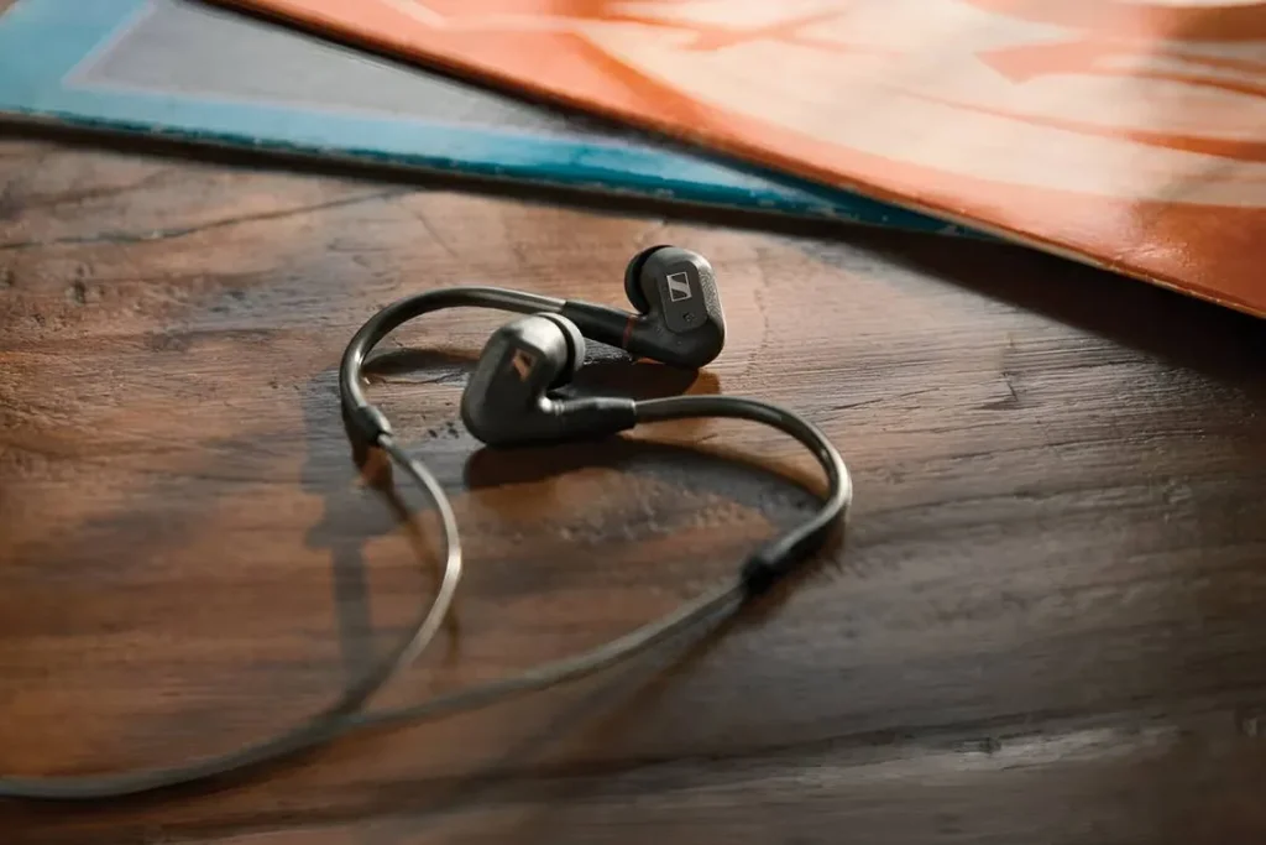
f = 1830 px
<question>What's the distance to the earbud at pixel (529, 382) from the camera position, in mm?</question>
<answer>294 millimeters</answer>
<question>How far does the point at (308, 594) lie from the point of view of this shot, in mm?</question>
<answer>280 millimeters</answer>
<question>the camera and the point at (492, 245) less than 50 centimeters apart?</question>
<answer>yes</answer>
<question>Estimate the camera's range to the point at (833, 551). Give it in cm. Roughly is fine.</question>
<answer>29 centimeters</answer>
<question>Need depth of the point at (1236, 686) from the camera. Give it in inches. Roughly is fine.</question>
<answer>11 inches</answer>
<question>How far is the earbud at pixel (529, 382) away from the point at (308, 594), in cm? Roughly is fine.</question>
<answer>5 centimeters</answer>
